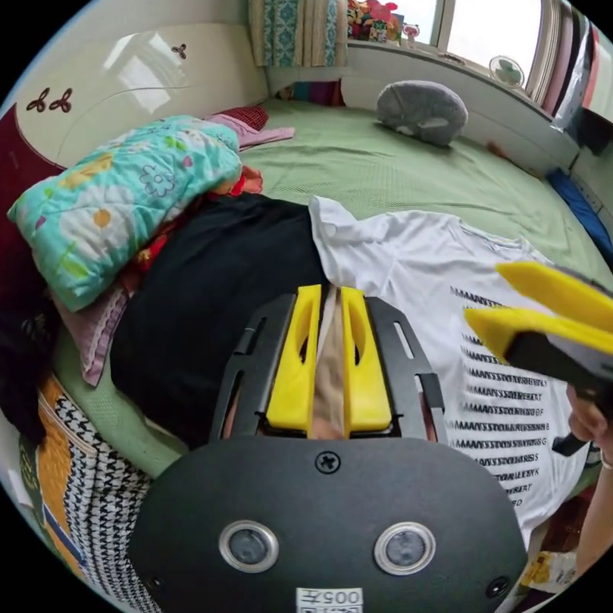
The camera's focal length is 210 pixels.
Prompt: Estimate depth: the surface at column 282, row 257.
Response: 0.258 metres

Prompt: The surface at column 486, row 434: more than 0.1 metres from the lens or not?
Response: yep

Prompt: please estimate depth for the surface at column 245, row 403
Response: 0.069 metres

